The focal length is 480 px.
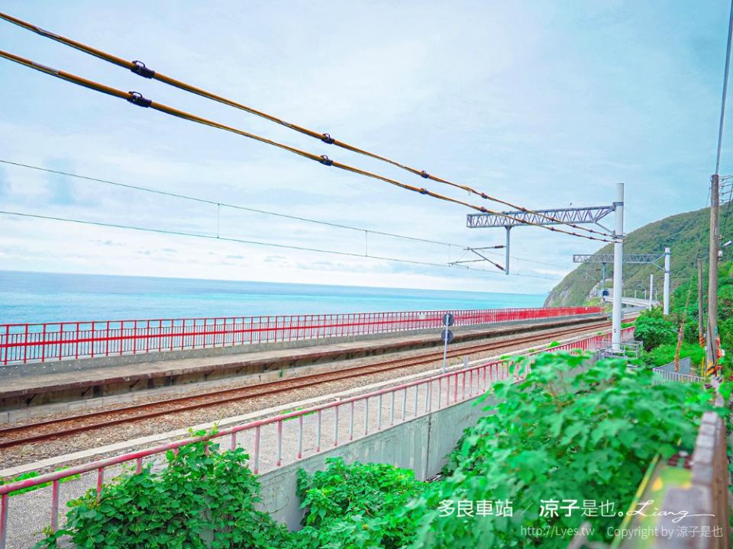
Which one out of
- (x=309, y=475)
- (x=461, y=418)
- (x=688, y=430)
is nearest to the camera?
(x=688, y=430)

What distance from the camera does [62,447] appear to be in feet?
30.9

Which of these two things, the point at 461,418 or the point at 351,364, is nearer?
the point at 461,418

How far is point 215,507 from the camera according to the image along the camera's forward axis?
544 cm

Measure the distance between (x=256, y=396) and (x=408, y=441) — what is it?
5.45 meters

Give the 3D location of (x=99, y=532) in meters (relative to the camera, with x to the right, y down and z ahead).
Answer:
(-2.55, 2.47, 4.61)

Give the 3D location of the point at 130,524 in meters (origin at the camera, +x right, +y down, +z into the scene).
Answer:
(-2.35, 2.49, 4.81)

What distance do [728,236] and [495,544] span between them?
57.7 metres

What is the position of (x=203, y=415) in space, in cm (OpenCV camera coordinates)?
(-391, 338, 1158)

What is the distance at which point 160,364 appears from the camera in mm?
15672

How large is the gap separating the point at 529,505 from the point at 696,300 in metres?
42.7

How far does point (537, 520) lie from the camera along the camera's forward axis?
10.4ft

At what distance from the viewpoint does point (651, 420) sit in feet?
8.27

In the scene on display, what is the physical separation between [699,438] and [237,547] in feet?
16.7

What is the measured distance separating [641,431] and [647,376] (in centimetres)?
36

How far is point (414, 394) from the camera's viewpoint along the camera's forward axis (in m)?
11.9

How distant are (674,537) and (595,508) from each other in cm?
104

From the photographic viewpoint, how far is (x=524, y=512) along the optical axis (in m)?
2.88

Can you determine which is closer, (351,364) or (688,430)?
(688,430)

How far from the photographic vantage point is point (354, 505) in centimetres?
658

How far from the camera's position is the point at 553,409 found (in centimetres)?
311

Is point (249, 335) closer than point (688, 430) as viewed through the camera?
No

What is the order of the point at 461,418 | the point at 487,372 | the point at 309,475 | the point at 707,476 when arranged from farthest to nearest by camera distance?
the point at 487,372 → the point at 461,418 → the point at 309,475 → the point at 707,476
